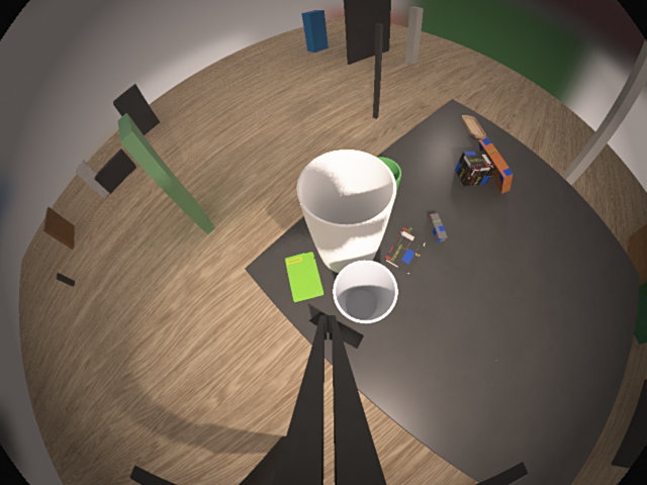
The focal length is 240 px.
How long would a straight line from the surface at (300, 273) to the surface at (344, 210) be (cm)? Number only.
13.7

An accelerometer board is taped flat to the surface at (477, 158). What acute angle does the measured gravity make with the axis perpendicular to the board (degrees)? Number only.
0

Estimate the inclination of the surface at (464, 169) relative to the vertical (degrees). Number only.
0

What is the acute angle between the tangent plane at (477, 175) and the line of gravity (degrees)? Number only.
0

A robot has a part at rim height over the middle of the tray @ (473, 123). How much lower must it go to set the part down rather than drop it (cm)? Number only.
0.8

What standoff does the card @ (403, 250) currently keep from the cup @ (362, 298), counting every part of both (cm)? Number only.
6.4

